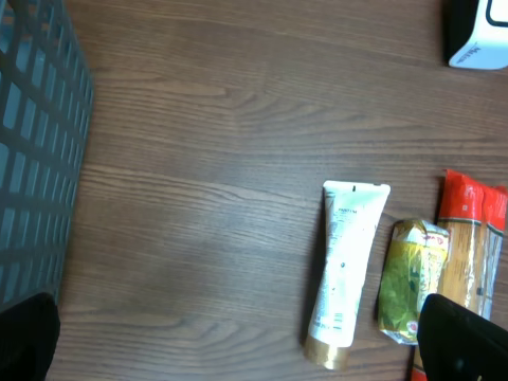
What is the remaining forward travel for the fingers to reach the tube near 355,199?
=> 0.282 m.
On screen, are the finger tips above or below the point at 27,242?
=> Below.
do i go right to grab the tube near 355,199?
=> Yes.
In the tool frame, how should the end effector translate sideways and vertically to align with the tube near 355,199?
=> Right: 0.140 m, then down: 0.111 m.
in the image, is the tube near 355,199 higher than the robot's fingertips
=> Yes.
